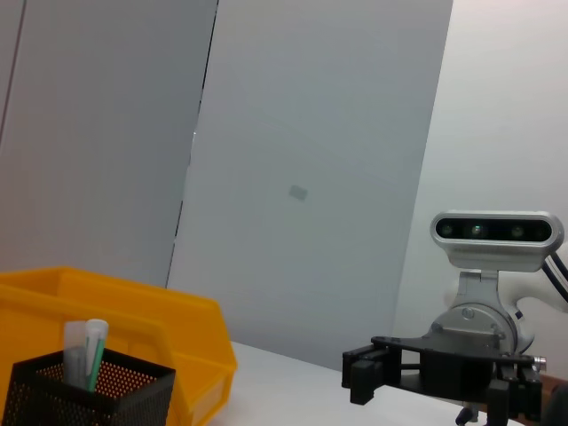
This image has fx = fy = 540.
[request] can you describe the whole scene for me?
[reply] a black mesh holder with a couple of pen-like items in it sits on the left, in front of a yellow plastic bin on a white surface. on the right there's a robot arm with a silver camera mounted above a black gripper. tall pale grey panels fill the background.
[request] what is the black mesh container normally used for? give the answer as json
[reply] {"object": "black mesh container", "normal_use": "holding pens, markers and other stationery"}
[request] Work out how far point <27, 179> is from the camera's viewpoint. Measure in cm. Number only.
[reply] 59.9
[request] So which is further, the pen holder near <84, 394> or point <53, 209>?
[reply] point <53, 209>
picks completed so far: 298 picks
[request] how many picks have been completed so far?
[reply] 298 picks have been completed so far.
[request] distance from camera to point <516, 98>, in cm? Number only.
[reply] 255.0
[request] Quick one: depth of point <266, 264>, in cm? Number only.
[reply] 94.8
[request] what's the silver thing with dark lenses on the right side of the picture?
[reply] it's a camera mounted on a robot arm.
